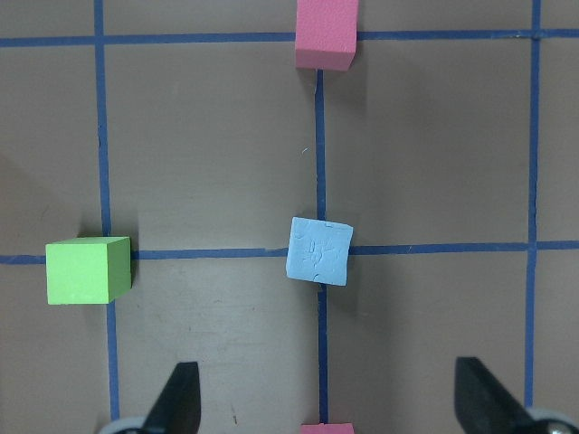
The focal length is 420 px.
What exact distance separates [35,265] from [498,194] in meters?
0.529

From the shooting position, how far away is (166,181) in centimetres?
47.0

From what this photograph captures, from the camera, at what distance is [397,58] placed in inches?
18.34

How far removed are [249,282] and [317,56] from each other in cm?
25.4

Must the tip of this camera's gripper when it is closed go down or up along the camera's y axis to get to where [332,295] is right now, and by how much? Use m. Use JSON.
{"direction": "down", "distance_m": 0.030}

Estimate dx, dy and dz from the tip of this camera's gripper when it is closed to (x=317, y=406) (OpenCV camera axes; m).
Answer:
(0.017, 0.160, 0.326)

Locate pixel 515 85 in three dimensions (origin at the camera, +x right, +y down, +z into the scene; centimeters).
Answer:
(25.0, -14.9, 46.9)

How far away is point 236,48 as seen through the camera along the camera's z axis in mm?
463

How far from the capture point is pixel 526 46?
18.37 inches

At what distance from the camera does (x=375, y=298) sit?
1.576 feet

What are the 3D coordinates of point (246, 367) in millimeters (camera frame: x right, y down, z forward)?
(-52, 171, 483)

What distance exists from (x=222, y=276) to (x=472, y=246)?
287 mm

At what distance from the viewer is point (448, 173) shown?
0.474 metres

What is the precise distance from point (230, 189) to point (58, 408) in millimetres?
322

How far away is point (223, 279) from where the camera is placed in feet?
1.566

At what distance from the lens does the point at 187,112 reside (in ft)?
1.530

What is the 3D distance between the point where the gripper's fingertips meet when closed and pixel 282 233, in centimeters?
31.8

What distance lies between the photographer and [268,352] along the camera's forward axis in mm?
482

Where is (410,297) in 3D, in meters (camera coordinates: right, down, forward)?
(0.136, 0.091, 0.481)

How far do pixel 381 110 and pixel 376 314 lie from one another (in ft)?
0.757

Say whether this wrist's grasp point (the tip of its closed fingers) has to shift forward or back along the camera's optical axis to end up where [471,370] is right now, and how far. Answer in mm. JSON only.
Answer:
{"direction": "back", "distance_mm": 27}

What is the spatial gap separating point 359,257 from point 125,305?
27.2cm
